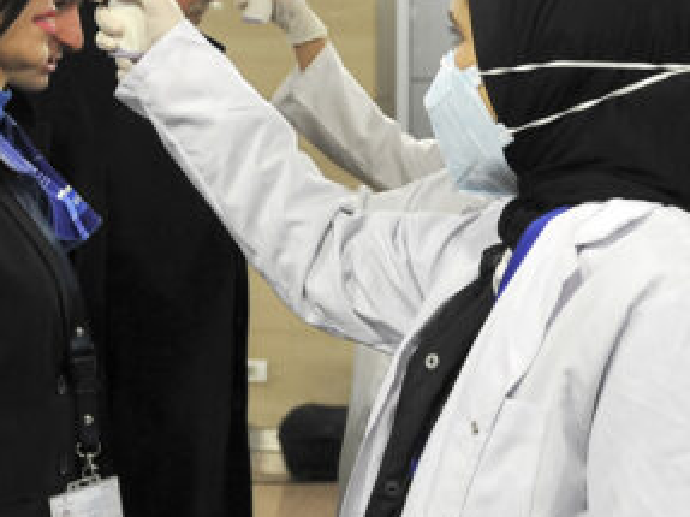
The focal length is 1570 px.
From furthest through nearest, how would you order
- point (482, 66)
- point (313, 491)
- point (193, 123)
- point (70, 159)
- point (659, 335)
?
point (313, 491), point (70, 159), point (193, 123), point (482, 66), point (659, 335)

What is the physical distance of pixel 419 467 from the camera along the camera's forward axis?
1216mm

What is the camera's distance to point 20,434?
1.45 meters

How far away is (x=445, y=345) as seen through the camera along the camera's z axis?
131 cm

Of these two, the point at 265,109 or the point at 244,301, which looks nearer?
the point at 265,109

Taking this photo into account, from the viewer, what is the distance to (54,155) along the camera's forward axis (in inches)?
76.9

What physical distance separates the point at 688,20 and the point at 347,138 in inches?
47.4

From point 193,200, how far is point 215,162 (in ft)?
1.48

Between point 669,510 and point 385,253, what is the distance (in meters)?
0.59

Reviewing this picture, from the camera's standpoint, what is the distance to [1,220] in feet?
4.84

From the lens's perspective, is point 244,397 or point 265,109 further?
point 244,397

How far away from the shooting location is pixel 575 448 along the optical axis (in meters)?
1.14

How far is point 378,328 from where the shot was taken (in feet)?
5.29

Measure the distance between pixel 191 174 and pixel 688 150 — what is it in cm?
58

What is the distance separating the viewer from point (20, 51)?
5.12 ft

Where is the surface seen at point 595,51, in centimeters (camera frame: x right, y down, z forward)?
(19, -16, 121)

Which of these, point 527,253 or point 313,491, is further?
point 313,491

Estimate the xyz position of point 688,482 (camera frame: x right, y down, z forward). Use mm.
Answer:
(221, 144, 1051)

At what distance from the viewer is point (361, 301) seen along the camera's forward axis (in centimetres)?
159

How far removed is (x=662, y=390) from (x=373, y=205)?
3.06 feet

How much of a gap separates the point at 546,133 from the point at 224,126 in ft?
1.35

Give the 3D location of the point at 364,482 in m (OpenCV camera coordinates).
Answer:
(0.02, 0.19, 1.38)

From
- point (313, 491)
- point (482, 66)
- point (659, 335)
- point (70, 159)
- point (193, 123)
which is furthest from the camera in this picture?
point (313, 491)
